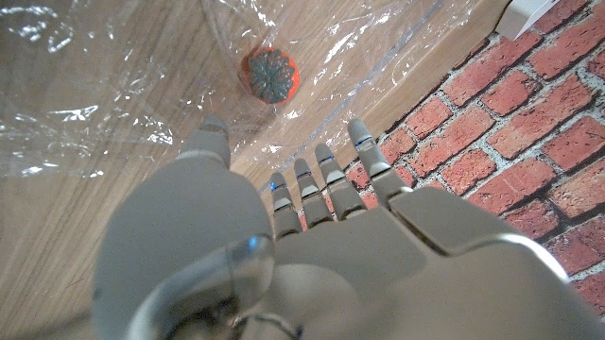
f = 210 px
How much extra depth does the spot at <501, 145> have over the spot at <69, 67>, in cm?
31.7
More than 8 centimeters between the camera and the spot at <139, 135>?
Yes.
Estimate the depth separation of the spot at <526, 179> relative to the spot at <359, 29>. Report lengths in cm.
19.2
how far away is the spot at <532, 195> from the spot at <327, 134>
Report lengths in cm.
42.4
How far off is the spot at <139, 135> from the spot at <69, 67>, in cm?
5.9
